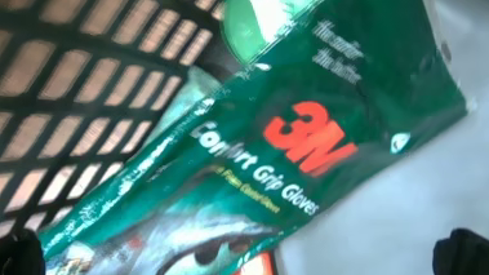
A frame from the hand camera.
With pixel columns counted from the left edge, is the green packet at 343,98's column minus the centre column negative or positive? positive
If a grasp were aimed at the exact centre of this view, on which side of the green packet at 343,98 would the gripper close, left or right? left
